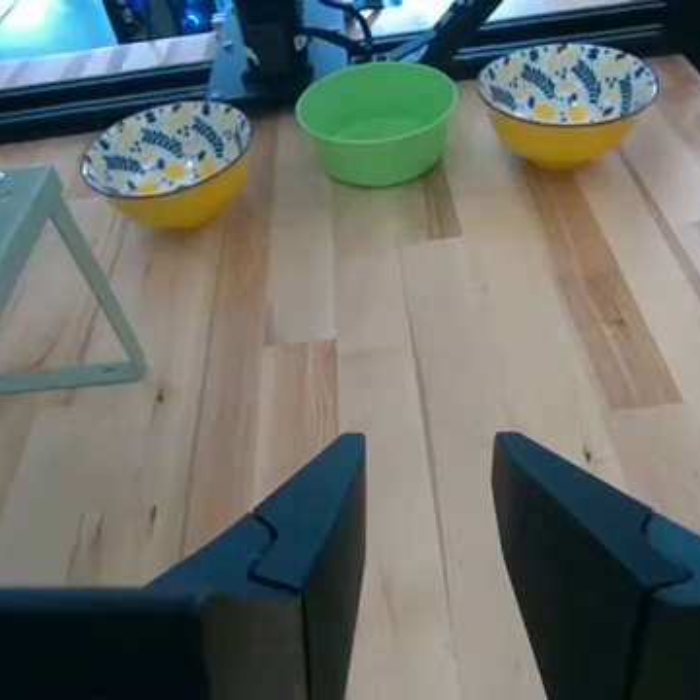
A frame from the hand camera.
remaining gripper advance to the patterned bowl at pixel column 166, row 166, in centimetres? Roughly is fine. 41 centimetres.
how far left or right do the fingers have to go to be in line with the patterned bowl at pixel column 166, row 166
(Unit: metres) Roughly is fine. Left by 0.17 metres.
